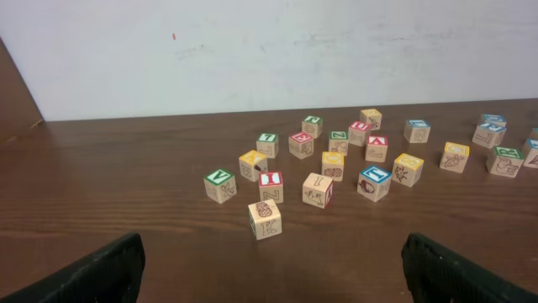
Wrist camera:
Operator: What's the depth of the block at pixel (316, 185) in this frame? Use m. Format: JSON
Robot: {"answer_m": 0.336}
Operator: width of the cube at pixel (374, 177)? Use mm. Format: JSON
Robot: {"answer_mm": 41}
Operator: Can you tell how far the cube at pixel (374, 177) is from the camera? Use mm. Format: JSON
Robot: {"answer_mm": 343}
